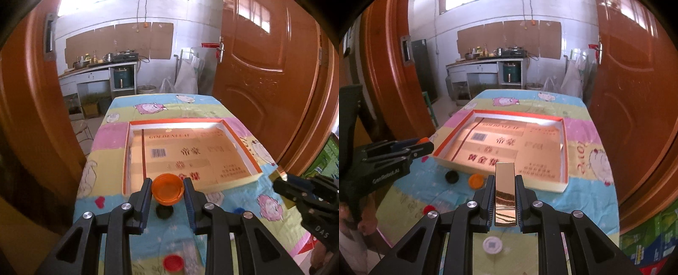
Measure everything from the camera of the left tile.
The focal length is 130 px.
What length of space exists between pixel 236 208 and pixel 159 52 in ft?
7.05

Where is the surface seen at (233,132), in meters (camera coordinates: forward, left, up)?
(0.354, -0.194, 0.046)

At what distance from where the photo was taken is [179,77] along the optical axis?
1459 millimetres

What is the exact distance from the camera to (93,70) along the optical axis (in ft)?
4.00

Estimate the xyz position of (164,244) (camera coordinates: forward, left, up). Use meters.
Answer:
(0.164, 0.006, -0.154)

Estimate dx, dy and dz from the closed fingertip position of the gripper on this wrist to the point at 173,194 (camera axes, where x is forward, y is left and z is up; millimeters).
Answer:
(-15, -4, -9)

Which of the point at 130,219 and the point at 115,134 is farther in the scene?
the point at 115,134

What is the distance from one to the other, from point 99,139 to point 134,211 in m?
0.32

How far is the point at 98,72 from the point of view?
1239 mm

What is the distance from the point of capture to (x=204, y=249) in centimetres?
15.1

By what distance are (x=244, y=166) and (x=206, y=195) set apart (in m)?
0.14

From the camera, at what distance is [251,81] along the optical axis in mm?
602

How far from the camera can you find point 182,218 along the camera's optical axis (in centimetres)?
20.2

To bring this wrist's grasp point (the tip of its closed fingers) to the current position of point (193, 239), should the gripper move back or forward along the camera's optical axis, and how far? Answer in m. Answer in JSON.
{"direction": "forward", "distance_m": 0.042}

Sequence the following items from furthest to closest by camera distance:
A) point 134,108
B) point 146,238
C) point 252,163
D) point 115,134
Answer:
point 134,108 > point 115,134 > point 252,163 > point 146,238

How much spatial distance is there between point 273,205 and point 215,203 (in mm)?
158

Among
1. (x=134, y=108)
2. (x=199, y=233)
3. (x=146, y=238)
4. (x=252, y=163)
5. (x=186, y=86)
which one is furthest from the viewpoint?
(x=186, y=86)

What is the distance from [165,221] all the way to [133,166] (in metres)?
0.13

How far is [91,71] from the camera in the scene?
121.5 cm

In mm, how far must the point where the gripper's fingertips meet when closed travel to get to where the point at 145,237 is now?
122

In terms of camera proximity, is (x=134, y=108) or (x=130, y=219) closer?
(x=130, y=219)

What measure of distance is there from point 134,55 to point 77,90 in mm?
905

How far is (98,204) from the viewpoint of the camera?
20.0cm

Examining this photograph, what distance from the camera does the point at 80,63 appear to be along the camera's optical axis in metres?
1.14

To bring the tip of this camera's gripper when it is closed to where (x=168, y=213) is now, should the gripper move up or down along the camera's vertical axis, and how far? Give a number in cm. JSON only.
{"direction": "down", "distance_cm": 7.6}

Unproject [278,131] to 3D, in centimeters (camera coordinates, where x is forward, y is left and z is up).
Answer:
(48.8, -56.4, 8.7)

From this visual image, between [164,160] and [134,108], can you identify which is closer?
[164,160]
